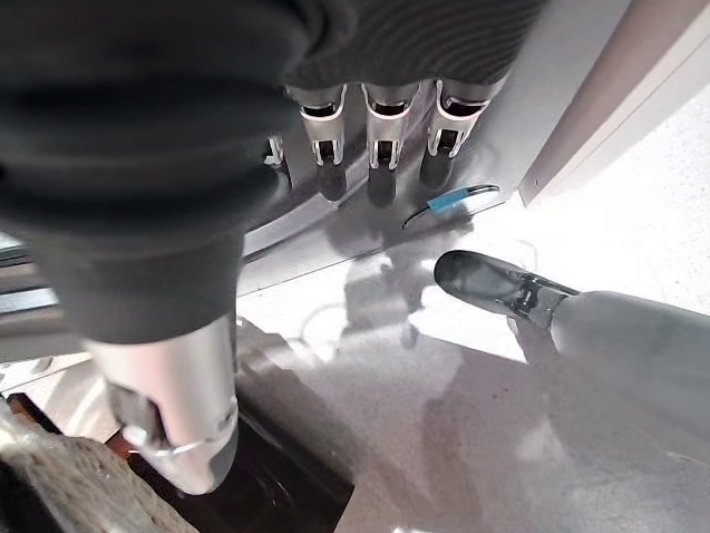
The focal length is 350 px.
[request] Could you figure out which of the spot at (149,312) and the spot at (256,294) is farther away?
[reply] The spot at (256,294).
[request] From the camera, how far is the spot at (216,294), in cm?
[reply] Approx. 6.6 cm.
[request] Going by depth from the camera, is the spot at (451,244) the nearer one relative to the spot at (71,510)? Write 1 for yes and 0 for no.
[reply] 0
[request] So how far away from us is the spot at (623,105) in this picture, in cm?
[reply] Approx. 23.7 cm.
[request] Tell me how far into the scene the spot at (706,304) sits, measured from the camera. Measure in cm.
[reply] Approx. 47.2 cm.
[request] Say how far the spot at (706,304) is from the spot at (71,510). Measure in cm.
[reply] Approx. 69.1 cm.
